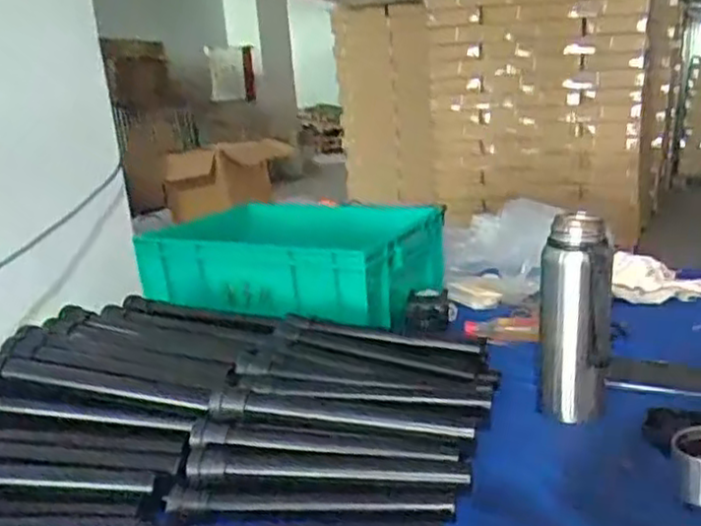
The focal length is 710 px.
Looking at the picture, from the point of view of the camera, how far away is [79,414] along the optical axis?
724 millimetres

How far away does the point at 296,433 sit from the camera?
663 mm

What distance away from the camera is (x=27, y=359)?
0.756m

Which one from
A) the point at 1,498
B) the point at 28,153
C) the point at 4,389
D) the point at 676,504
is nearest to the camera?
the point at 676,504

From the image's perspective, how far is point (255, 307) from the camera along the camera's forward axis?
3.497ft

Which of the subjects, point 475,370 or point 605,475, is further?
point 475,370

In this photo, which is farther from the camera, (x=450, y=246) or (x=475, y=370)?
(x=450, y=246)

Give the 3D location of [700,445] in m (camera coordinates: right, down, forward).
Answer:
(0.317, 0.165, 0.603)

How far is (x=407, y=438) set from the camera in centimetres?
63.6

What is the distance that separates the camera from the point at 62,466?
25.91 inches

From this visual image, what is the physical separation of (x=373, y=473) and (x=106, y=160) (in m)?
1.015

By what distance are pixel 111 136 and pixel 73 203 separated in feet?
0.515

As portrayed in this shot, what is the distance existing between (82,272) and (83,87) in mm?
336

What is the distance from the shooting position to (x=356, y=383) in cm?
73.2

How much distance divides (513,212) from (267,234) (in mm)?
482

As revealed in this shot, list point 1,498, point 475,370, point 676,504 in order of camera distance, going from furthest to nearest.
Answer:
point 475,370 → point 1,498 → point 676,504

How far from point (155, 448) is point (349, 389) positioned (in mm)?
192

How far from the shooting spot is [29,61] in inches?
50.13

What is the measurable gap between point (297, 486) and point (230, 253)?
0.507 meters

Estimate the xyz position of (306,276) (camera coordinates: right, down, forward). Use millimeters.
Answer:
(-59, 20, 1008)

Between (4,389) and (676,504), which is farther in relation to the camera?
(4,389)

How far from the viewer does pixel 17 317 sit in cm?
130.5

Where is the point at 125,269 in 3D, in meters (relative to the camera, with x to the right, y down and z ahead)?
(-0.433, 0.016, 1.436)
